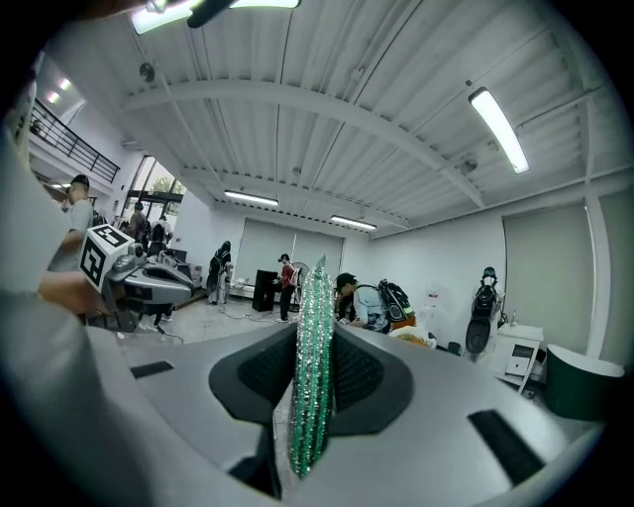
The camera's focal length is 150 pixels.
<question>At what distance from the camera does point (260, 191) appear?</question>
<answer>~11.3 ft</answer>
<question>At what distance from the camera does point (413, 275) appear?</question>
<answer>~11.0 ft</answer>
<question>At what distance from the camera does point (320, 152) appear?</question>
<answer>~6.3 ft</answer>
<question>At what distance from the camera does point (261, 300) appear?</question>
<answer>~12.3 ft</answer>
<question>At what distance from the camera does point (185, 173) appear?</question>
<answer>~8.0 ft</answer>
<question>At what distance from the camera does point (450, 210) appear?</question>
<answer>~8.0 ft</answer>
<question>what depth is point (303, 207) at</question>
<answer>~13.6 ft</answer>
